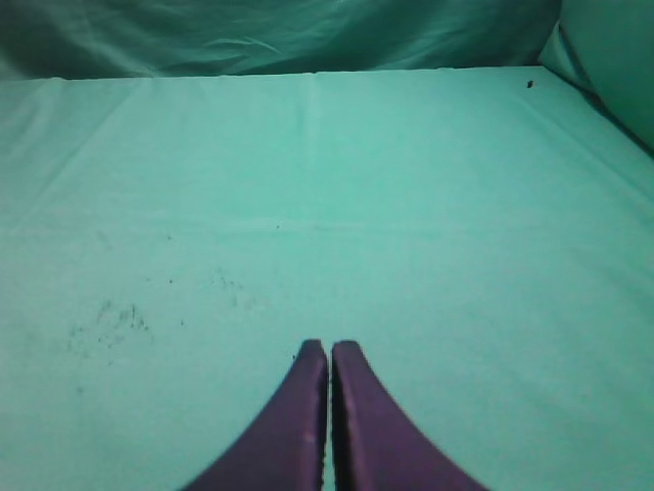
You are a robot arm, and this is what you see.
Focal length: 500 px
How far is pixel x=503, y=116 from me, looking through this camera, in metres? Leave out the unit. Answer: 0.552
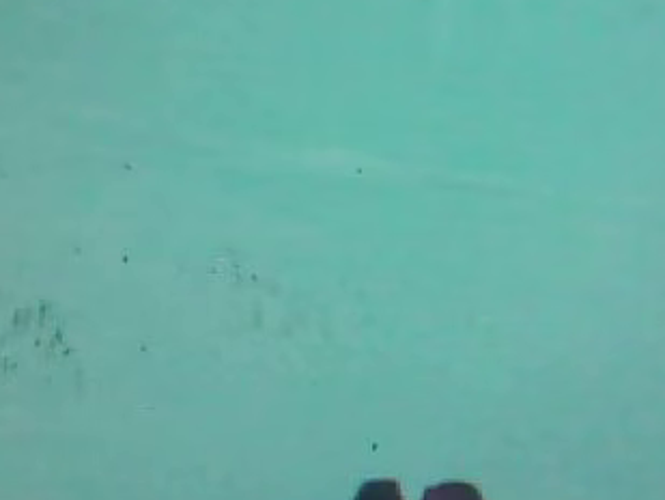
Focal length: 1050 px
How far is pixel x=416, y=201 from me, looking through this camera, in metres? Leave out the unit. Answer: 0.384
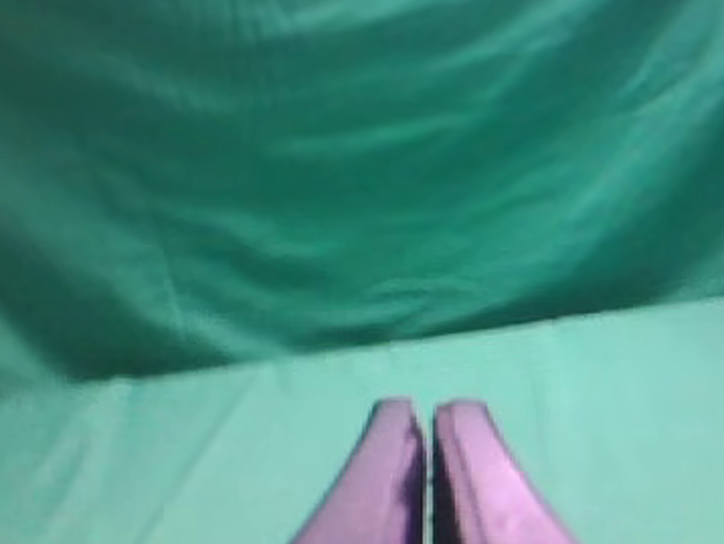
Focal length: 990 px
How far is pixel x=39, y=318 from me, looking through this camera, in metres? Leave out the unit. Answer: 0.890
